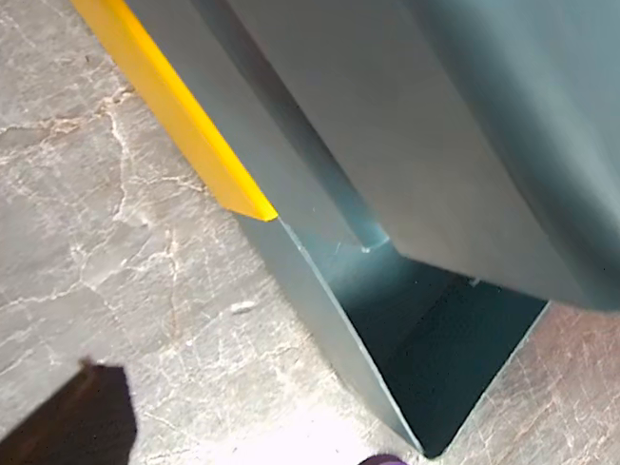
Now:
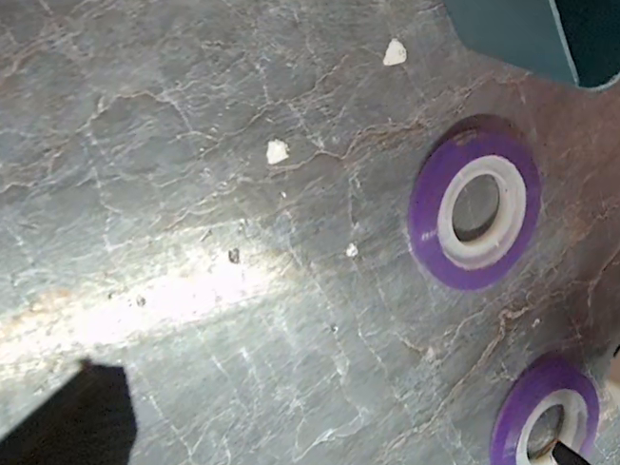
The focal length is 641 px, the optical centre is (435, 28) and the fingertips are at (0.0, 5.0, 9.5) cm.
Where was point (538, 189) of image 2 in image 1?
out of view
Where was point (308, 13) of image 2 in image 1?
[229, 410]
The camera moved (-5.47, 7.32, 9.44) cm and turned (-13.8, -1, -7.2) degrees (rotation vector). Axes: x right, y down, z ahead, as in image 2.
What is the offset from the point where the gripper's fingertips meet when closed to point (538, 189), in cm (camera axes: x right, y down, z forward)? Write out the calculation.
In image 1: out of view, so can't triangulate
Depth by eye ≈ 24.7 cm
Right of the camera ≈ 4.0 cm
Down from the camera ≈ 5.8 cm
Offset = (right, down, depth) - fingertips = (4.0, 5.8, 24.7) - (0.0, 5.0, 9.5) = (4.0, 0.8, 15.2) cm
If I closed now, would that point be between the fingertips? no
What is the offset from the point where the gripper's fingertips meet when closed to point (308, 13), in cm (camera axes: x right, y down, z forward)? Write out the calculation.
In image 1: (229, 410)
Lens distortion: small, but non-square pixels can throw off triangulation
Depth by eye ≈ 19.9 cm
Right of the camera = (x - centre x) × depth / focal length = (308 - 435) × 19.9 / 641 = -3.9 cm
Down from the camera = (y - centre y) × depth / focal length = (13 - 28) × 19.9 / 641 = -0.5 cm
Offset = (right, down, depth) - fingertips = (-3.9, -0.5, 19.9) - (0.0, 5.0, 9.5) = (-3.9, -5.5, 10.4) cm
If I closed now, would that point be between the fingertips? no
